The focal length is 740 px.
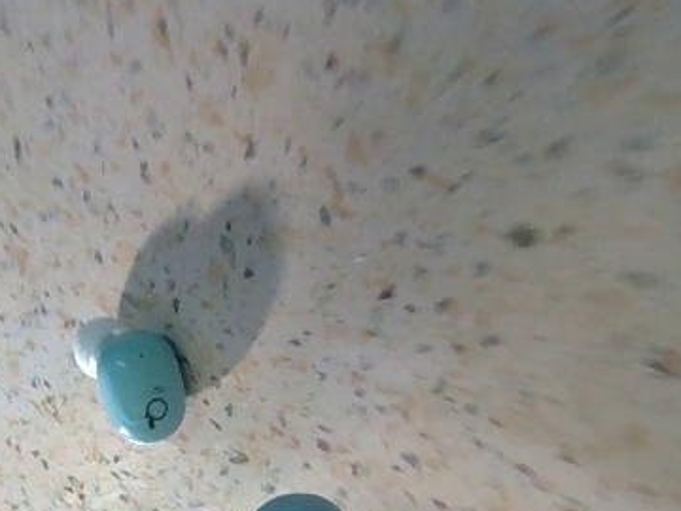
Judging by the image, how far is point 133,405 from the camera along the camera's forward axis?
0.426ft

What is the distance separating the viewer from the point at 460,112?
102mm

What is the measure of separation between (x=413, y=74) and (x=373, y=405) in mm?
52

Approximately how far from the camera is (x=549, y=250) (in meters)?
0.101

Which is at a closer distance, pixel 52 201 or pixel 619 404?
pixel 619 404

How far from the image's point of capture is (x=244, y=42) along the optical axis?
0.382ft

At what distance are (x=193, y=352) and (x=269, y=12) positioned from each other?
6.3 centimetres

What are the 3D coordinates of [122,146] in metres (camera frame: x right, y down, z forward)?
(-0.040, -0.020, 0.135)

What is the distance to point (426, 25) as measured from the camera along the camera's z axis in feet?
0.334

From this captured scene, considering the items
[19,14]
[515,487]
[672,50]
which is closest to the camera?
[672,50]

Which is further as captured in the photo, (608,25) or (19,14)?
(19,14)

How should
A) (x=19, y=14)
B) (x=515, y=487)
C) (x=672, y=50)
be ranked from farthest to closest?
(x=19, y=14), (x=515, y=487), (x=672, y=50)

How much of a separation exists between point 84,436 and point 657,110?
0.132 m

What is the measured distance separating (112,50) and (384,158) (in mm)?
56

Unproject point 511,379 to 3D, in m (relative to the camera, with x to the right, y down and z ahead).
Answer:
(0.025, 0.018, 0.108)

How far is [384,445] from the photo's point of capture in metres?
0.121

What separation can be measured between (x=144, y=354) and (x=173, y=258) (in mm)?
18

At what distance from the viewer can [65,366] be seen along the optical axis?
6.26 inches

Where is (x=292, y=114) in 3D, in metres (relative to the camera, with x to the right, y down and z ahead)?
(-0.008, -0.022, 0.115)

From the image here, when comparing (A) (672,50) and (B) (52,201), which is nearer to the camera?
(A) (672,50)

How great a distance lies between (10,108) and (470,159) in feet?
0.318

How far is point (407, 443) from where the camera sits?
11.9 cm

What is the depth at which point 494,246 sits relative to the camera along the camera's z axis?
10.4 cm
